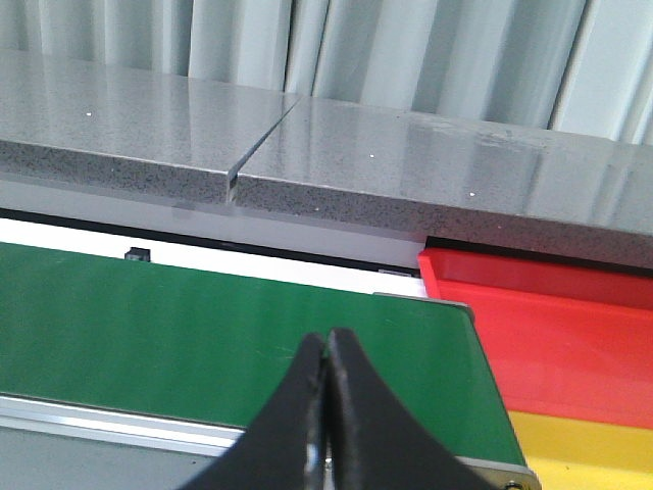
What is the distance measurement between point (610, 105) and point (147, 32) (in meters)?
1.014

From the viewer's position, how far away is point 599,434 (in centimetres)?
34.4

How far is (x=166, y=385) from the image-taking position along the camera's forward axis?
274mm

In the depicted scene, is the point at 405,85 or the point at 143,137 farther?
the point at 405,85

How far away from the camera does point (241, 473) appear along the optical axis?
0.064 metres

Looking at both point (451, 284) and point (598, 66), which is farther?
point (598, 66)

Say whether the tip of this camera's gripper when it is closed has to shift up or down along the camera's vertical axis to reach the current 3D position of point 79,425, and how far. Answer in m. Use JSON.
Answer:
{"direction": "down", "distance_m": 0.064}

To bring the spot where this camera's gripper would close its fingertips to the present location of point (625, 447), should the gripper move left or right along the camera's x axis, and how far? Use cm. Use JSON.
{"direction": "right", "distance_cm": 20.3}

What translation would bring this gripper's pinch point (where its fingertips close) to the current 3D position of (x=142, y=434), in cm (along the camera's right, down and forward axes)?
(-9.4, 6.9, 13.8)

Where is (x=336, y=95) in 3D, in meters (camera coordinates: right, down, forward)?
(0.028, -0.311, 1.138)

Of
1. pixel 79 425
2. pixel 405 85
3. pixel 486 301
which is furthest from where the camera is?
pixel 405 85

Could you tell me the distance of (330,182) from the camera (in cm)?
54.6

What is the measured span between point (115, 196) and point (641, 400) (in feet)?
1.781

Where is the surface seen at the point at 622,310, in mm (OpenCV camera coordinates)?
(329, 85, 557)

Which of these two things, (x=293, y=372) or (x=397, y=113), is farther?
(x=397, y=113)

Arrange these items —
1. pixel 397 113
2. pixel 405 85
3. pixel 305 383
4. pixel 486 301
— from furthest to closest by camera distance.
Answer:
pixel 405 85
pixel 397 113
pixel 486 301
pixel 305 383

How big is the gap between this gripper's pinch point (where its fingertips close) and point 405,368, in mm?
209

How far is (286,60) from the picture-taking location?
112.2cm

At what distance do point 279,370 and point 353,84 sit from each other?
94.5 cm

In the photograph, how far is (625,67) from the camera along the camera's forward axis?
1.035 m

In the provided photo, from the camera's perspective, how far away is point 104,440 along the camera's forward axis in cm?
25.8

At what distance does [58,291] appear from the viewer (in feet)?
1.112

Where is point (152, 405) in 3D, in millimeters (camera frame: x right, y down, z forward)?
(-88, 88, 259)

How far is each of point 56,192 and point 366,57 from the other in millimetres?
765

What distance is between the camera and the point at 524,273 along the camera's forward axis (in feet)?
1.822

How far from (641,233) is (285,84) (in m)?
0.818

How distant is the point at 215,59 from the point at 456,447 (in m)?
1.052
